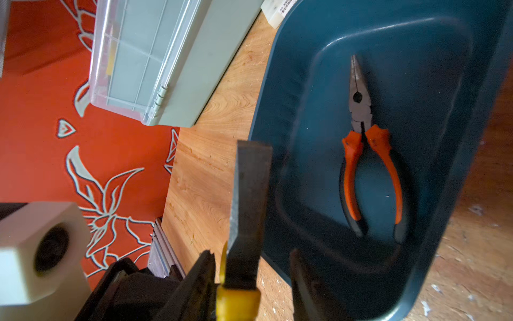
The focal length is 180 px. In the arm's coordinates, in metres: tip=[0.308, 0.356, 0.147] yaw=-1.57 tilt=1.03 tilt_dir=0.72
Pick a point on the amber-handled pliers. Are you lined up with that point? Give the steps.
Amber-handled pliers: pixel (376, 135)
Spot straight below the gripper: (348, 233)
Gap right in the picture ≈ 0.040 m
Gap up in the picture ≈ 0.081 m
Picture right, in the arm's axes = (cos(yaw), sin(yaw)) = (cos(-1.57), sin(-1.57)) = (0.001, -1.000)
Picture up, in the arm's axes = (-sin(yaw), cos(yaw)) = (1.000, 0.001)
Move = gap right × picture right + gap up × picture up = 0.040 × (0.001, -1.000) + 0.081 × (1.000, 0.001) = (0.081, -0.040) m
Target = tip + move = (0.308, 0.356) + (0.081, -0.040) = (0.389, 0.316) m
Length of the move = √(0.081² + (-0.040)²) = 0.090 m
Lined up (within 0.02 m)? 0.090 ≥ 0.02, so no
